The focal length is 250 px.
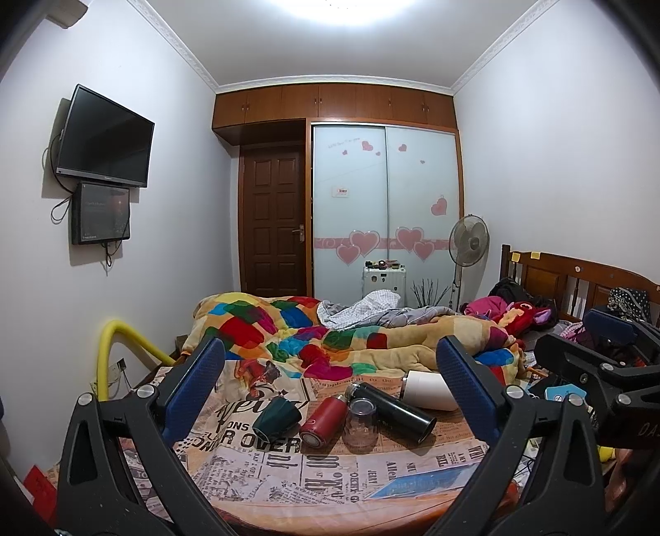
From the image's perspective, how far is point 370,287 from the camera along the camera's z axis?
207.7 centimetres

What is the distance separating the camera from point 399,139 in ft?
7.23

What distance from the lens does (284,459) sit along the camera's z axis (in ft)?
1.19

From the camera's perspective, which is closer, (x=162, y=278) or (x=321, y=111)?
(x=162, y=278)

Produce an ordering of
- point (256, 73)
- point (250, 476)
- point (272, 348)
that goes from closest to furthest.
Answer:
1. point (250, 476)
2. point (272, 348)
3. point (256, 73)

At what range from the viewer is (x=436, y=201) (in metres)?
2.28

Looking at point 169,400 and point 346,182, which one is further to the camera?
point 346,182

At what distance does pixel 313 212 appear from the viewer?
2.33m

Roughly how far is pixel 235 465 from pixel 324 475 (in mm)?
165

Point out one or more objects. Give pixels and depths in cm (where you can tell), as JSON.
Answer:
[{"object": "newspaper-print cloth", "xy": [264, 474], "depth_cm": 32.1}, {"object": "dark green cup", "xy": [277, 414], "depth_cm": 42.1}, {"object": "yellow rail", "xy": [103, 356]}, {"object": "red bottle", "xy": [323, 420], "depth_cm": 40.8}, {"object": "clear glass cup", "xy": [361, 421]}, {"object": "colourful quilt", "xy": [330, 334], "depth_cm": 106.0}]

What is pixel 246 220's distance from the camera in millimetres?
2925

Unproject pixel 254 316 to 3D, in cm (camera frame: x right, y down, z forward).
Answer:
(-32.4, 21.7, 103.1)

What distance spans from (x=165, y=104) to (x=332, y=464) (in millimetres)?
2191

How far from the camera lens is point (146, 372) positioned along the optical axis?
1.22m

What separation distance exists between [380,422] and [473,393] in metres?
0.48

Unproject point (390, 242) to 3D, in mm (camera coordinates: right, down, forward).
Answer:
(564, -223, 2348)

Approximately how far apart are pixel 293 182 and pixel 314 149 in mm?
683

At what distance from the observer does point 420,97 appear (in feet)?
6.91
